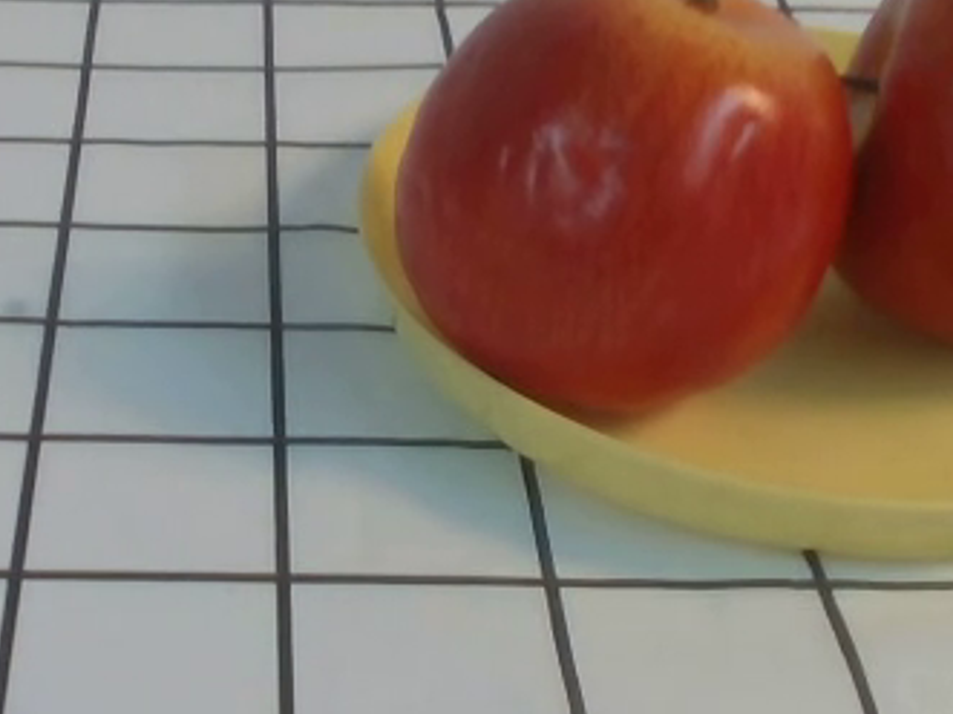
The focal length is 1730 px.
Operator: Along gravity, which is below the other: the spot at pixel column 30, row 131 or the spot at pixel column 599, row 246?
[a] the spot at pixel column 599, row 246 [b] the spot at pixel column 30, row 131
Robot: [b]
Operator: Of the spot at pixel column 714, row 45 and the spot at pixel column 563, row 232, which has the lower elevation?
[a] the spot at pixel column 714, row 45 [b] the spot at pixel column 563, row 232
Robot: [b]
